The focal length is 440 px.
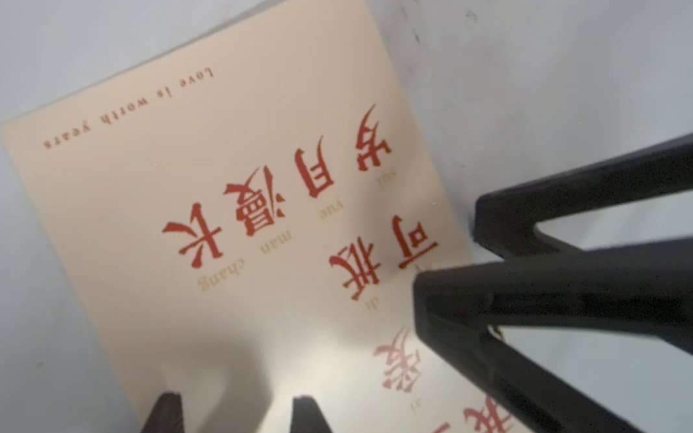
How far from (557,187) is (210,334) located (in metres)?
0.091

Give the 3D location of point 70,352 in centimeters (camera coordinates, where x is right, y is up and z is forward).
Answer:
(-5.8, -2.7, 8.5)

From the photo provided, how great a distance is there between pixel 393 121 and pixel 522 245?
4.6 centimetres

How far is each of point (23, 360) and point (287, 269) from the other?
0.201ft

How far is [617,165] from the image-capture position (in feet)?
0.374

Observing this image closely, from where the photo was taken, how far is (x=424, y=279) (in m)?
0.105

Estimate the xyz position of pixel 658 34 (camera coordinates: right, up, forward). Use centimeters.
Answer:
(11.4, 6.6, 19.1)

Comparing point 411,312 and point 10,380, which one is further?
point 411,312

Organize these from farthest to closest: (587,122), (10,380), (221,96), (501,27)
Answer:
(587,122) > (501,27) > (221,96) > (10,380)

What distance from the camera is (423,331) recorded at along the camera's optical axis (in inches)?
4.13

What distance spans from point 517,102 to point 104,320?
0.442 feet

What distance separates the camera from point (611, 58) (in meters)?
0.176

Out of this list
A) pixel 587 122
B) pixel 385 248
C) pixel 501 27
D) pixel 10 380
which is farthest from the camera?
pixel 587 122

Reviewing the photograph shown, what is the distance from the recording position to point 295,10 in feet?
0.364

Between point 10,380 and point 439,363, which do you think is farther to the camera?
point 439,363

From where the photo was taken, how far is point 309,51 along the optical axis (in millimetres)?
114

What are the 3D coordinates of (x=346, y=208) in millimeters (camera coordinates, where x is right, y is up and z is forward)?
(-1, 2, 121)

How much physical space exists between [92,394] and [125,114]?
5.7 centimetres

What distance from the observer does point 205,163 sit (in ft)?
0.327

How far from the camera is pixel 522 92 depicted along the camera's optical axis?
0.153 meters

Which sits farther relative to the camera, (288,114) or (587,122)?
(587,122)

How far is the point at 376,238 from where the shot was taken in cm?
12.6

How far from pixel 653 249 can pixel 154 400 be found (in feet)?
0.313
